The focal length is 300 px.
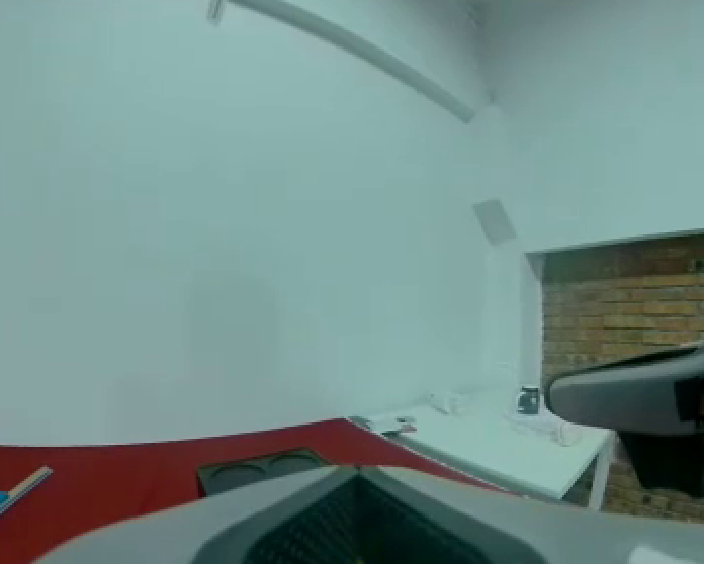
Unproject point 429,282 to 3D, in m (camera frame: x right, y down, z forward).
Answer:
(0.307, -0.002, 1.186)

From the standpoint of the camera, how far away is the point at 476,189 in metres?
1.47

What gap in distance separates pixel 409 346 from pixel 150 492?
0.90 m

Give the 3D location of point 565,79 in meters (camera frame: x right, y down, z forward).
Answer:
(1.055, -1.048, 1.225)

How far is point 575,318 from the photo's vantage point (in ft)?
4.23

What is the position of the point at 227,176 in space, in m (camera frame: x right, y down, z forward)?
(-0.341, -0.295, 0.802)

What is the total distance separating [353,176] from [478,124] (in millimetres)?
966

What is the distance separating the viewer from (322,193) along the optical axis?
0.96 m

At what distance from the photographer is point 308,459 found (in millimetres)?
430

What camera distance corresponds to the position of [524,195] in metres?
1.41

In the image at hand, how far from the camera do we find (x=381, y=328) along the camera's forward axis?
3.370 feet

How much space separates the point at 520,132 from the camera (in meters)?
1.44

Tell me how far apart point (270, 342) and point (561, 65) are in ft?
6.18

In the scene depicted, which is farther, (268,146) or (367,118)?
(367,118)

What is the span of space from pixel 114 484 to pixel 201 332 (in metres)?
0.40

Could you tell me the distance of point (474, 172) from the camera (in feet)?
4.83

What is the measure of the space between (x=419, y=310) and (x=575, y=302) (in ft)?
2.79

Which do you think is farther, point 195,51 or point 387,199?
point 387,199

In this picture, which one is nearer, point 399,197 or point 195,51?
point 195,51

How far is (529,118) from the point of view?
1.40 m

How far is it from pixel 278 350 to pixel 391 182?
29.09 inches
